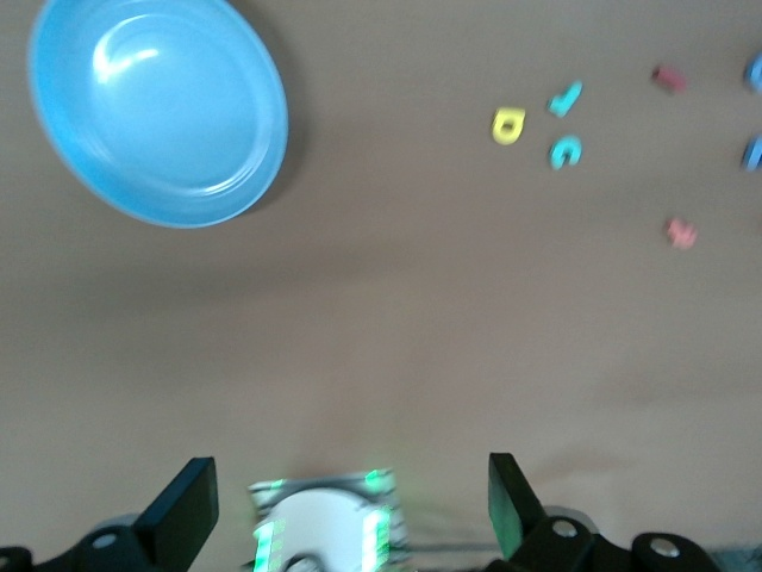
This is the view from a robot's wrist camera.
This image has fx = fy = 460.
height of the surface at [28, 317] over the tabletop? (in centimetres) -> Around 0.0 centimeters
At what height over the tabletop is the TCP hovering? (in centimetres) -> Around 30.7 centimeters
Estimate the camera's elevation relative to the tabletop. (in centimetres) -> Around 41.9 centimeters
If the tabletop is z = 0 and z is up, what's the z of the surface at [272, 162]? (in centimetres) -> Around 1.7 centimeters
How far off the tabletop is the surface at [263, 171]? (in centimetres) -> Around 1.5 centimeters
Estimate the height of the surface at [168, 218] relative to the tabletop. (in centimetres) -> Around 2.0 centimeters
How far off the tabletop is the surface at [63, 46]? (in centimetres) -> Around 1.5 centimeters
